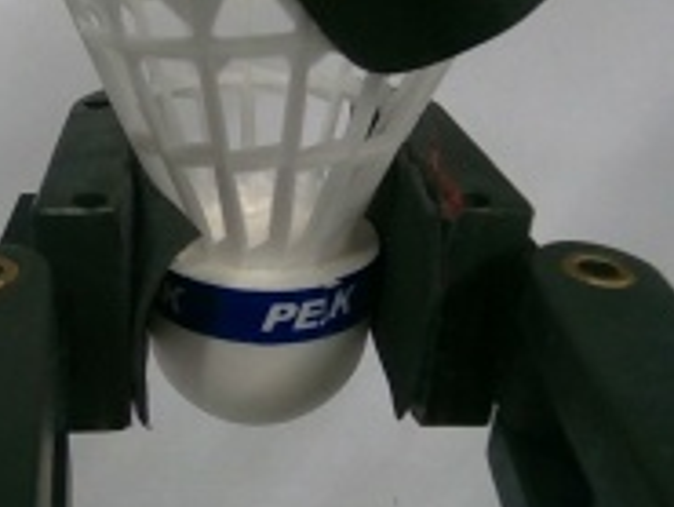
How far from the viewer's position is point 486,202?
0.09 meters

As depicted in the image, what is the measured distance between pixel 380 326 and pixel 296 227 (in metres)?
0.02

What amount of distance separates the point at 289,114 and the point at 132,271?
0.087 feet

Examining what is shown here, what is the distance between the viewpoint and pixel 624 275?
8.2 centimetres

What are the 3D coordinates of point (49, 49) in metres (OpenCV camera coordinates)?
(-0.069, -0.049, 0.178)

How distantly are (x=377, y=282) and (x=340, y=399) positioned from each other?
72 mm

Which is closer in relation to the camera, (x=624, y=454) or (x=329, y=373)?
(x=624, y=454)

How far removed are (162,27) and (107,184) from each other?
0.84 inches

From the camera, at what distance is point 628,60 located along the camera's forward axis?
232 millimetres

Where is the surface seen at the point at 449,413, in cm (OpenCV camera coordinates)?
(1.2, 1.8, 9.3)

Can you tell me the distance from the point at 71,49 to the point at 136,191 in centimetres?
10.9

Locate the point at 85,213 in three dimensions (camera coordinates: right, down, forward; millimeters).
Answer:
(-26, -4, 77)

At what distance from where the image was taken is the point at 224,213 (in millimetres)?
84

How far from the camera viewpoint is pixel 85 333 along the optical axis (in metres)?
0.08

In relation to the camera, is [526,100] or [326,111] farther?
[526,100]

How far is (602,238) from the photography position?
20.2cm

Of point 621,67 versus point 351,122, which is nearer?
point 351,122

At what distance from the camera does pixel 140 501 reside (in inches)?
5.67

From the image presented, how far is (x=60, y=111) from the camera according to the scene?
17.2 cm

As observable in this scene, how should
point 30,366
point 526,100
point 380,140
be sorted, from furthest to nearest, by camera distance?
1. point 526,100
2. point 380,140
3. point 30,366

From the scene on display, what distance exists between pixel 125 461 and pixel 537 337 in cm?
9.4

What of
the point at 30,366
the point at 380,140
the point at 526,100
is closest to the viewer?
the point at 30,366

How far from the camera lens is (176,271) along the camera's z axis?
89 millimetres
